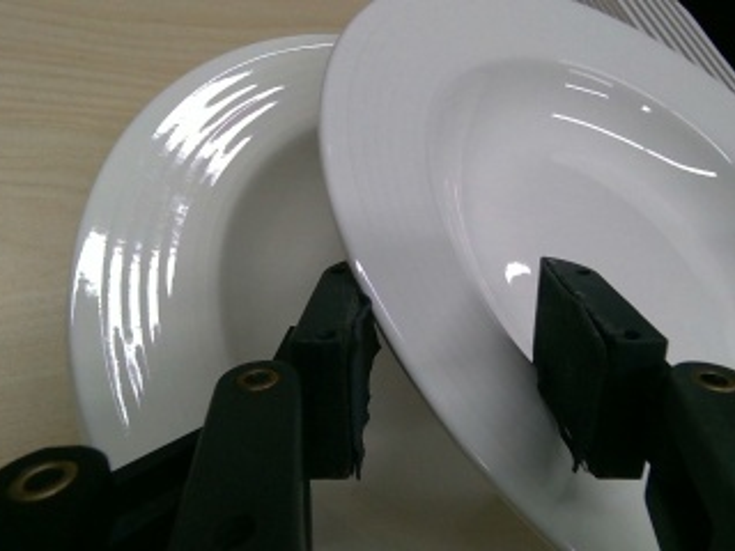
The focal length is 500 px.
**Say the depth of the spot at pixel (40,152).**
~16.8cm

**Between the spot at pixel (350,157) and the spot at pixel (33,182), which is at greater depth?**
the spot at pixel (33,182)

**Is the spot at pixel (228,70) further away from the camera than the spot at pixel (3,42)? True or false?**
false

**Quick one: depth of the spot at pixel (508,83)?**
~16.2cm

**camera to the spot at pixel (428,444) distance pls**
~15.8cm

